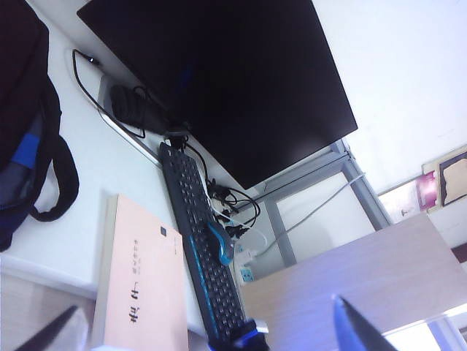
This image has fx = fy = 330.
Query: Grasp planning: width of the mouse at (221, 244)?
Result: 4.8 centimetres
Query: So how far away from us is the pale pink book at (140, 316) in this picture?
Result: 41.7 centimetres
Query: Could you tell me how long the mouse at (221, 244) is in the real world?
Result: 8.6 centimetres
